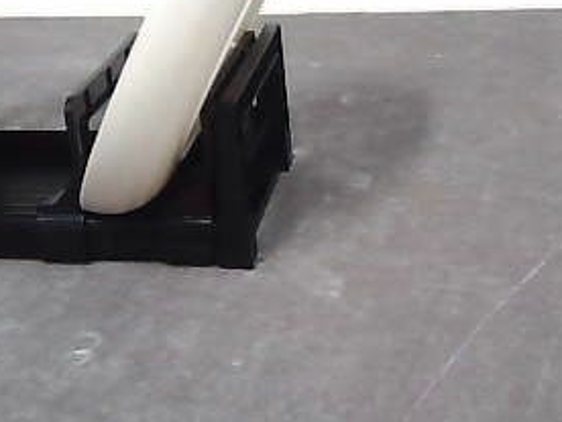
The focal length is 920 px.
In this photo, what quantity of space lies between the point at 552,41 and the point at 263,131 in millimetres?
298

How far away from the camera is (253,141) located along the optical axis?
43.0cm

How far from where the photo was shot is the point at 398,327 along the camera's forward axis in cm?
37.0

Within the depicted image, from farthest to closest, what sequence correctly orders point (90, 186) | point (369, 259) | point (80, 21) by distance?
point (80, 21) > point (369, 259) > point (90, 186)

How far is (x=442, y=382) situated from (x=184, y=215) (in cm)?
14.9

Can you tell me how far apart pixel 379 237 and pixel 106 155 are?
13.9 centimetres

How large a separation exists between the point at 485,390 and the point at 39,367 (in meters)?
0.174

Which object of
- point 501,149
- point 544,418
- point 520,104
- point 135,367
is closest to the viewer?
point 544,418

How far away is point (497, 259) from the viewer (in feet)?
1.340

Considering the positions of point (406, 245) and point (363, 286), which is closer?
point (363, 286)

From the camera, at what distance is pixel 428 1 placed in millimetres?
759

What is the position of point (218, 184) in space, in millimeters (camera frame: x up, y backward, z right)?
(11, -407, -27)

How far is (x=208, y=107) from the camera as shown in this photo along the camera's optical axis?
0.391 m

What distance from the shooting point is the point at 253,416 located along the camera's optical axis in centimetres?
32.8

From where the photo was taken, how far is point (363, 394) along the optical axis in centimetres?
33.4

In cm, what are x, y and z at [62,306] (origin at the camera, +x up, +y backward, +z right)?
(-4.2, -40.4, -9.5)

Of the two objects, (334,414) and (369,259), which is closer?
(334,414)

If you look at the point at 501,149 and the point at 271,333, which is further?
the point at 501,149

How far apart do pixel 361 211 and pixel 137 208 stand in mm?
113

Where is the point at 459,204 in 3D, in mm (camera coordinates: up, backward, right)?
(3, -460, 90)

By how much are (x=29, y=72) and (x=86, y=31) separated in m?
0.094

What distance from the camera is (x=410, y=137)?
1.762 ft

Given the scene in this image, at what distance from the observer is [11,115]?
2.025 ft
